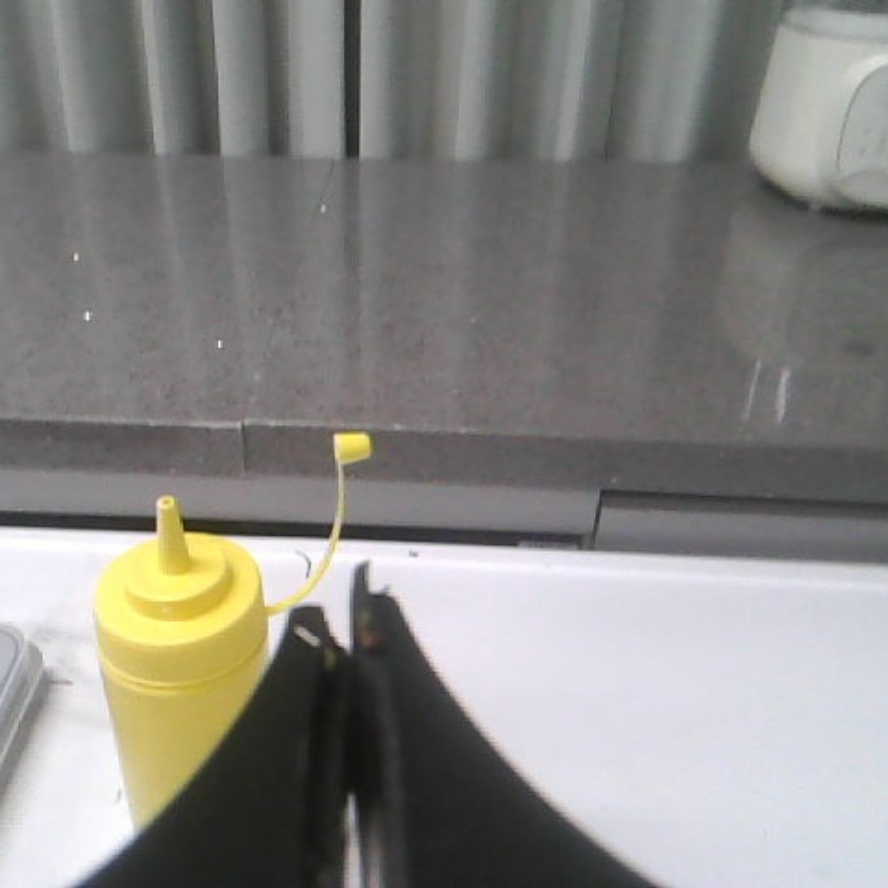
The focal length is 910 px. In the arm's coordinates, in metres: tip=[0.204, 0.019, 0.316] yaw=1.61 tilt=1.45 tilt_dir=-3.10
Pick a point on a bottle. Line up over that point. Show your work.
Bottle: at (184, 615)
Where the gripper would land: below the picture
Gap right in the picture ≈ -0.059 m
Gap up in the picture ≈ 0.154 m
Picture right, in the arm's axes = (cos(yaw), sin(yaw)) = (cos(1.61), sin(1.61)) = (-0.039, 0.999)
Picture up, in the arm's axes = (-sin(yaw), cos(yaw)) = (-0.999, -0.039)
Move = gap right × picture right + gap up × picture up = -0.059 × (-0.039, 0.999) + 0.154 × (-0.999, -0.039) = (-0.152, -0.065) m
New position = tip + move = (0.204, 0.019) + (-0.152, -0.065) = (0.052, -0.046) m
Distance to move = √((-0.152)² + (-0.065)²) = 0.165 m
Already lined up (within 0.02 m)? 0.165 ≥ 0.02, so no
